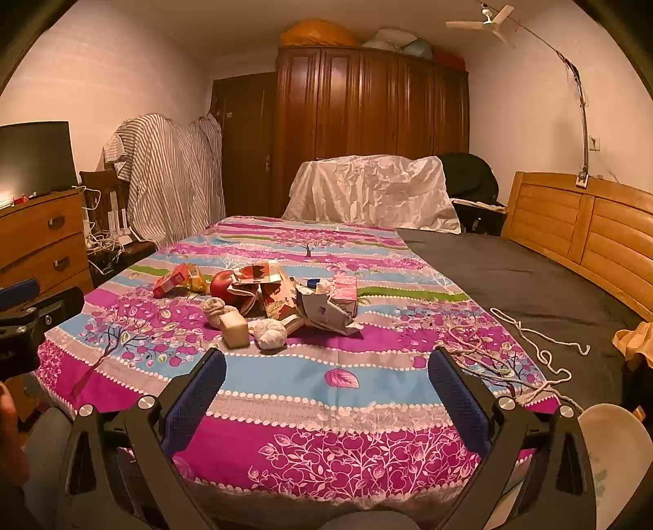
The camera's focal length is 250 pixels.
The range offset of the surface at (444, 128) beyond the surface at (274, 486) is one hundred eighty-three centimetres.
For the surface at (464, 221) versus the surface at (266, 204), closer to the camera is the surface at (464, 221).
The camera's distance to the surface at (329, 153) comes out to two hundred fifteen centimetres.
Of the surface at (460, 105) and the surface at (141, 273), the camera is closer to the surface at (141, 273).
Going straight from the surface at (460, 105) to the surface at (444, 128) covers thirty-nine centimetres.
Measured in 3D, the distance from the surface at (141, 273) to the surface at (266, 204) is two hundred thirty-seven centimetres.
